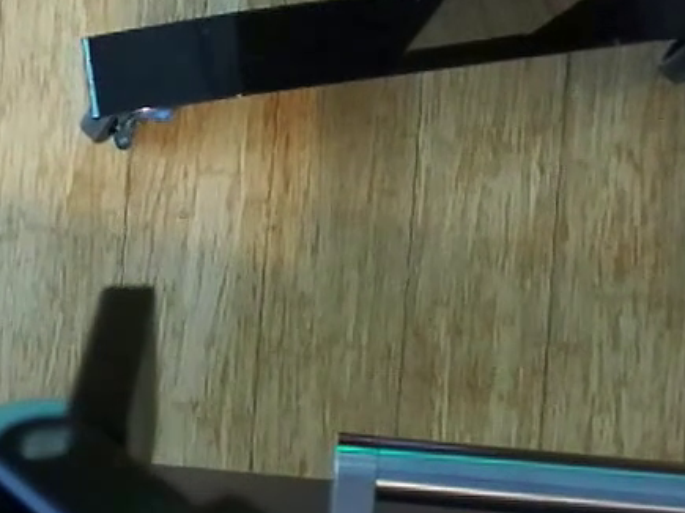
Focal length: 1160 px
(1) From where this photo was taken, how far away is point 243,177? (Unit: cm) No need to be exact. Leave out the unit.
Solution: 104
(2) Please compute the straight-line distance between point 22,137 and the yellowish plank floor near 492,298. (Unit: cm) No need to be exact. Leave out the unit.
Solution: 46
(3) Assess if the yellowish plank floor near 492,298 is at a larger distance from the camera than point 452,471.
Solution: Yes.
(4) From this vantage point, how far off is point 249,47? (Unit: cm) No need to be exact. Leave out the unit.
Solution: 99
(5) Point 243,177 is how far from point 452,471? (Unit: cm) No need to be exact. Leave out the unit.
Solution: 79
(6) Where along the depth axis is point 548,85, counting from the camera? (Unit: cm) No need to be exact. Leave out the unit.
Solution: 104
(7) What is the distance between point 499,159 and point 670,230, measured point to point? (Unit: cm) No need to be exact. Leave out the unit.
Solution: 16
